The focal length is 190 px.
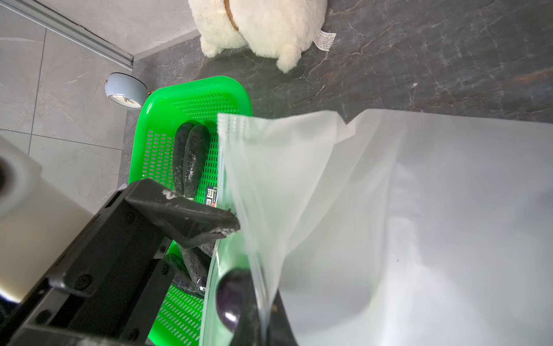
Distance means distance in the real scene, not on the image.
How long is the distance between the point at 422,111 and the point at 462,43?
0.240ft

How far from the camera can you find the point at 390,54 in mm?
242

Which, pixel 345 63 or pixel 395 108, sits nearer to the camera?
pixel 395 108

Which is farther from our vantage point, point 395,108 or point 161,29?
point 161,29

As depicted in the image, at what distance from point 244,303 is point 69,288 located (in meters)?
0.097

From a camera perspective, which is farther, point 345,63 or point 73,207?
point 345,63

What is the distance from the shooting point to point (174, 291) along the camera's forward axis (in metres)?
0.375

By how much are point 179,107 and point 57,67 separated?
0.473 m

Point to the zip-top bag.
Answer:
(419, 254)

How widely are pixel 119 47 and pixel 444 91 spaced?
2.641 ft

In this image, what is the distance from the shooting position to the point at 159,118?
366mm

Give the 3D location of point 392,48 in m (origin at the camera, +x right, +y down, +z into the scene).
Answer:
(0.158, -0.146, 0.242)

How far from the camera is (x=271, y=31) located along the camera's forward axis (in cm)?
24.0

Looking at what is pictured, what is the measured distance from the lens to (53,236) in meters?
0.111

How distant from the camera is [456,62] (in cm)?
21.0

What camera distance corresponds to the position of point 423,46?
0.741 ft

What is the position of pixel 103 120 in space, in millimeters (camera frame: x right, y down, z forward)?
(-528, -159, 627)

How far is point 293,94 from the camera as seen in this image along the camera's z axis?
1.007ft
